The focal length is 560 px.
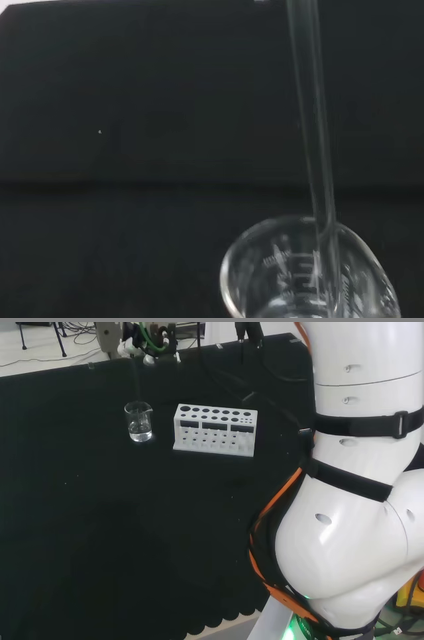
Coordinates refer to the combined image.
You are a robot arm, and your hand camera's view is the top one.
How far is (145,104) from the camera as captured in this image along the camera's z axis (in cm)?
52.0

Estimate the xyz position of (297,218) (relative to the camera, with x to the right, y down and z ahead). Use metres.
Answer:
(0.040, 0.028, 0.268)

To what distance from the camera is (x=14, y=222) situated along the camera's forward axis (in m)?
0.43

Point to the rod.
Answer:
(309, 103)

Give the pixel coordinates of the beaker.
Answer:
(309,299)

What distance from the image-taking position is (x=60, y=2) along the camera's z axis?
0.72 meters

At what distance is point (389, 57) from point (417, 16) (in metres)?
0.08

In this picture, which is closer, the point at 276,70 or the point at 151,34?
the point at 276,70

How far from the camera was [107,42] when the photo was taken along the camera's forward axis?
0.62 metres

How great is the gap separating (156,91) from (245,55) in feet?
0.32

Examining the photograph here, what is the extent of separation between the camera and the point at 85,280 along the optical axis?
0.38 metres

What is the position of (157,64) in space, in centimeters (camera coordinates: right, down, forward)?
(-5.6, -9.7, 57.0)

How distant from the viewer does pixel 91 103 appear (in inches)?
21.09

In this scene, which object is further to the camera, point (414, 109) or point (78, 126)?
point (78, 126)

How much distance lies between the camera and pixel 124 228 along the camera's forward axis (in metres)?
0.41

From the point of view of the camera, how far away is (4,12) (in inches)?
28.45

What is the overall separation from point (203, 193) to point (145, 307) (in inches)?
3.97

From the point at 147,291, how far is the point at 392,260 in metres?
0.16

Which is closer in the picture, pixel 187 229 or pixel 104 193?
pixel 187 229
